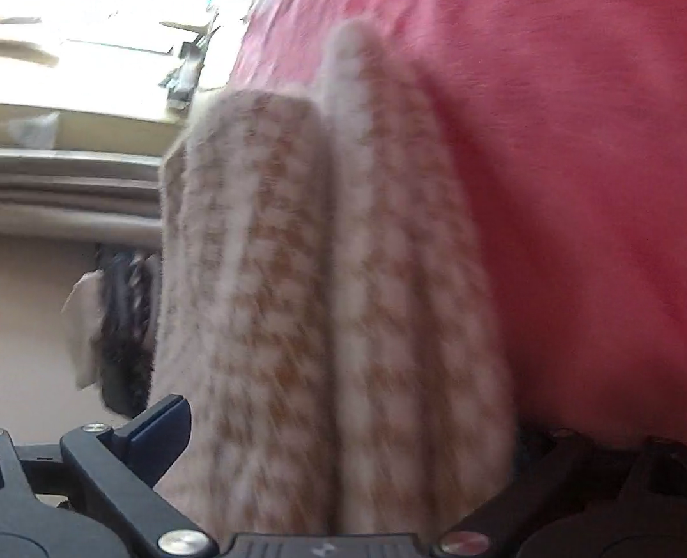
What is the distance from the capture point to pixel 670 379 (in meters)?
0.079

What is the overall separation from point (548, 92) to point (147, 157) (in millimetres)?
1828

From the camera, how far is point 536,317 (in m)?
0.112

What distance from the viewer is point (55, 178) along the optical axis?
156.3cm

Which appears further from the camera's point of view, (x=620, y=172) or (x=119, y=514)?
(x=620, y=172)

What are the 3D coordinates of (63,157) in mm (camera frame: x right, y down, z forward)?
(-1061, -478, 1562)

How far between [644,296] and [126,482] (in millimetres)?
107

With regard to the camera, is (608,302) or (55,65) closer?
(608,302)

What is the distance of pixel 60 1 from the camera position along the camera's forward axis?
222.8cm

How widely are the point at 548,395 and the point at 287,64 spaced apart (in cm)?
36.2

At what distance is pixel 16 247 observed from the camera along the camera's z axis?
168.0 centimetres

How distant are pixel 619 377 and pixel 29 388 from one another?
178.3cm

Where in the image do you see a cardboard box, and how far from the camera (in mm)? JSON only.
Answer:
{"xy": [54, 110], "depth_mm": 1729}

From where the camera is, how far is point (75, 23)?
84.44 inches

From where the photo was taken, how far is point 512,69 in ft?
0.423

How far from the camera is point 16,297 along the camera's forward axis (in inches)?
61.57

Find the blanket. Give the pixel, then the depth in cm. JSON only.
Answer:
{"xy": [635, 154], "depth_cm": 9.0}

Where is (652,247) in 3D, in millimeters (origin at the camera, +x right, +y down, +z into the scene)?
(65, -7, 85)

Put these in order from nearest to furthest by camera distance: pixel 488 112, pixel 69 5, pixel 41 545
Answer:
pixel 41 545
pixel 488 112
pixel 69 5
